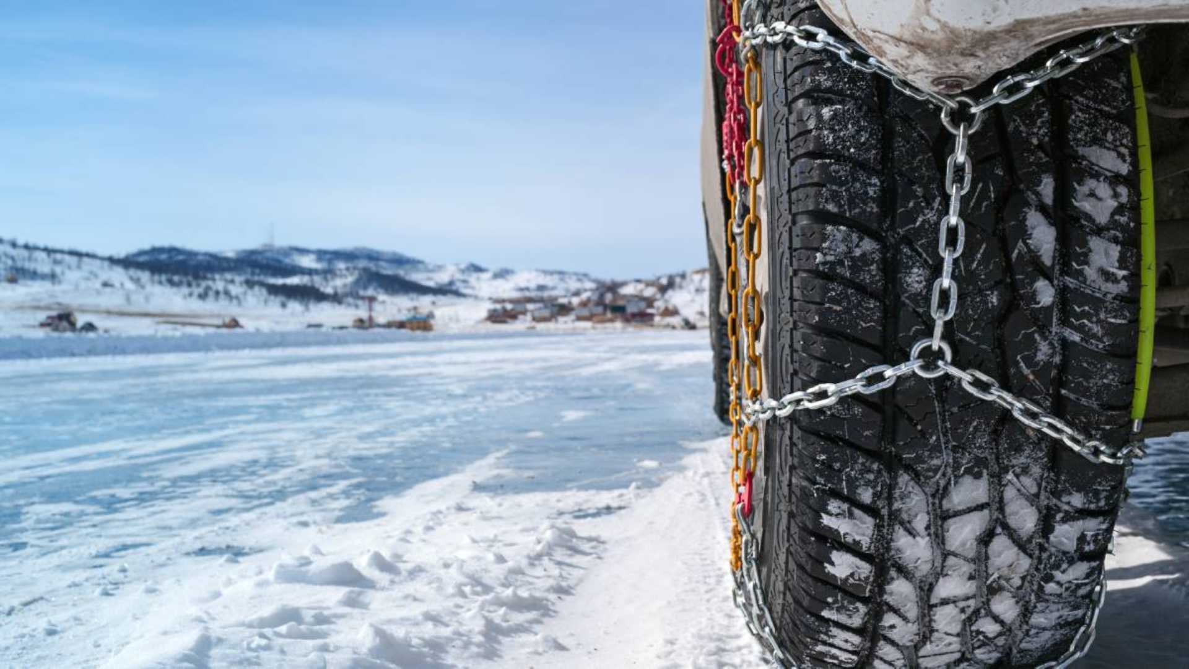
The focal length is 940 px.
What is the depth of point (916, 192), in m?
0.53
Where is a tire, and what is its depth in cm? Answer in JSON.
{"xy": [718, 339], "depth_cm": 168.5}
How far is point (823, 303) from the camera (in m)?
0.53
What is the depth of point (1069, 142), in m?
0.53
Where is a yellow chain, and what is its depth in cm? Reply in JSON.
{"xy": [750, 310], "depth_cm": 63.3}
